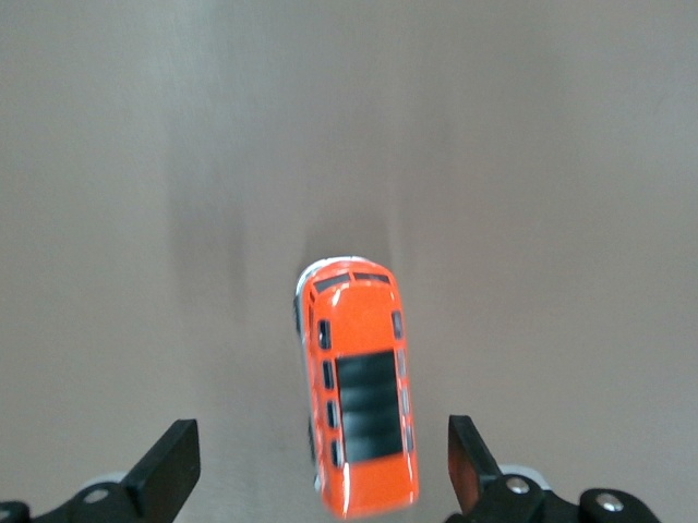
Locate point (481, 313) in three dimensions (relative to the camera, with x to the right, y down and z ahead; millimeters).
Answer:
(79, 29, 260)

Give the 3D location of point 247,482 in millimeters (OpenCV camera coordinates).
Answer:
(-58, 119, 231)

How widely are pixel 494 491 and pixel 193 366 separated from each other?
6.78 inches

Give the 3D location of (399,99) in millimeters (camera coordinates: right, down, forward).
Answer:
(28, -99, 250)

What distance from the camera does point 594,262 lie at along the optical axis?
277mm

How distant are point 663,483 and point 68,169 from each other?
415mm

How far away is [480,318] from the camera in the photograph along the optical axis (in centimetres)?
26.0

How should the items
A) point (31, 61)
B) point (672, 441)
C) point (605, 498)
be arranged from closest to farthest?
point (605, 498) → point (31, 61) → point (672, 441)

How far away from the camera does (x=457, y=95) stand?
0.845ft

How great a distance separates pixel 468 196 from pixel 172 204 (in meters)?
0.170

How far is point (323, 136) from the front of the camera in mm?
241

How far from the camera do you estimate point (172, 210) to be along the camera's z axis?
22.4cm

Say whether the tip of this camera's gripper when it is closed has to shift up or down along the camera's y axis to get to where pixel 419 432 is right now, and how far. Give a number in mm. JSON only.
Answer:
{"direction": "down", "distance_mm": 37}

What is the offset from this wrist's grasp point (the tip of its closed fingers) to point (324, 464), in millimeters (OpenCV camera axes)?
(-2, 26, 22)

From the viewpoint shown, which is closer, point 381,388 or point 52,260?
point 381,388

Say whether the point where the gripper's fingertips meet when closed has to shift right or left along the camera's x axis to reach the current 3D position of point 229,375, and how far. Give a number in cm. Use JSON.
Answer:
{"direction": "left", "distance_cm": 5.7}

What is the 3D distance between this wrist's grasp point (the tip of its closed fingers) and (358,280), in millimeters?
63

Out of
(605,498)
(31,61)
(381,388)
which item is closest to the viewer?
(605,498)

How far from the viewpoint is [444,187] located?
0.256 metres

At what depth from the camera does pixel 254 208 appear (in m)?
0.233

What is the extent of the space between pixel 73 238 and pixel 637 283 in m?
0.343

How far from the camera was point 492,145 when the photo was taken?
0.860 ft

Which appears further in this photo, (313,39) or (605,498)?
(313,39)

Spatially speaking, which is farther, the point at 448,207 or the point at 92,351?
the point at 448,207

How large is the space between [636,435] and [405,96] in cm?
27.0

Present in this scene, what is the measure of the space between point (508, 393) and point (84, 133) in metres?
0.283

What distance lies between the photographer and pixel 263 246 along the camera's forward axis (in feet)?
0.766
